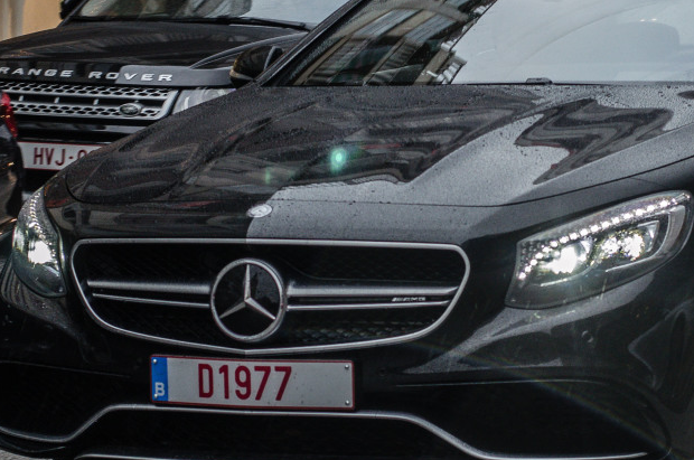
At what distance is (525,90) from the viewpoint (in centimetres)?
623

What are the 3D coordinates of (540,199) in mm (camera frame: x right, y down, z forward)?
(464, -73, 5209)

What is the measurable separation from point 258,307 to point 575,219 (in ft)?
2.61

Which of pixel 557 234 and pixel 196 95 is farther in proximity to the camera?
pixel 196 95

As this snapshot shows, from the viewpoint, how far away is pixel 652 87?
6.17 meters

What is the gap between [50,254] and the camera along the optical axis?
18.5 feet

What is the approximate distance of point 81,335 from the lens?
550 cm

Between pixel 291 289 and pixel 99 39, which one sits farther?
pixel 99 39

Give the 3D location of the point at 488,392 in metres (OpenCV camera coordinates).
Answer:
(0.34, 0.38, 5.15)

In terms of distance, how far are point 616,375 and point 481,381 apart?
0.32 m

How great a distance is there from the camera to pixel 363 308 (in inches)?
205

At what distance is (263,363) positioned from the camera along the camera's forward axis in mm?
5244

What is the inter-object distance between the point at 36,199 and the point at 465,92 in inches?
49.5

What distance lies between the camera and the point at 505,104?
6.02 m

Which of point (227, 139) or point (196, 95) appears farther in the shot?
point (196, 95)

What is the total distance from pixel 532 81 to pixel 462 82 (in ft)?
0.68

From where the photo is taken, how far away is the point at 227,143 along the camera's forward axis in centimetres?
589

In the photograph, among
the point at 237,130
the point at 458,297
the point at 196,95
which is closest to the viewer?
the point at 458,297

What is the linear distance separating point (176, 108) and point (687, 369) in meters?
5.90

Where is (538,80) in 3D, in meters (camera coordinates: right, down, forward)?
(0.56, -0.44, 6.36)

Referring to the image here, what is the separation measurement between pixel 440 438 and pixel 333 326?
0.37m

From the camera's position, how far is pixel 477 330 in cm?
514

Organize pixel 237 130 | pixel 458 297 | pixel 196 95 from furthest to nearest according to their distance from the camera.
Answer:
pixel 196 95, pixel 237 130, pixel 458 297
